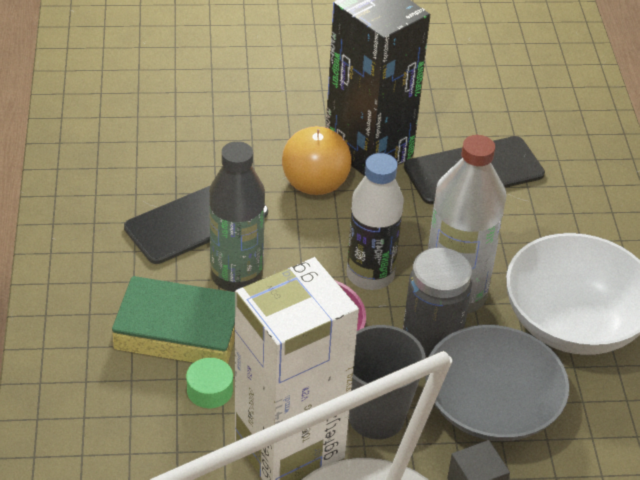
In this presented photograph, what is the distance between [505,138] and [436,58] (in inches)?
6.64

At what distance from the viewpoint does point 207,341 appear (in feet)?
4.471

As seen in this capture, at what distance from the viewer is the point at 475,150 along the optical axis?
4.334 feet

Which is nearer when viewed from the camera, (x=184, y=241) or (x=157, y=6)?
(x=184, y=241)

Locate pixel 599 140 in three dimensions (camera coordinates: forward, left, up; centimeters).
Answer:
(164.3, -32.2, 11.5)

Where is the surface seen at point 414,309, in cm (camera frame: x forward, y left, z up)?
(136.4, -9.0, -6.6)

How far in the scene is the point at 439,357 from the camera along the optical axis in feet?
3.676

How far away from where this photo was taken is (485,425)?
134.0cm

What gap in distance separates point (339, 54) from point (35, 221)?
1.204 ft

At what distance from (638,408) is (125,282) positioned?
0.524m

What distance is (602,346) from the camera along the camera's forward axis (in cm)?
136.0

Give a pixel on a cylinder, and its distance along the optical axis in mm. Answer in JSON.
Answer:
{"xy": [209, 383], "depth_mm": 1336}

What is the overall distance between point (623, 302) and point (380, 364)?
0.913 feet

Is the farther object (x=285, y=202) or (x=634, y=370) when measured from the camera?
(x=285, y=202)

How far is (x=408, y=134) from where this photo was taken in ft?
5.166

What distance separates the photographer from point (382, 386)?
1.085 metres

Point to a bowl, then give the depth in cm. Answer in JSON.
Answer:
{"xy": [500, 383], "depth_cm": 137.7}

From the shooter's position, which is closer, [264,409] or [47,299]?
[264,409]

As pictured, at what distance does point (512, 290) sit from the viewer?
56.14 inches
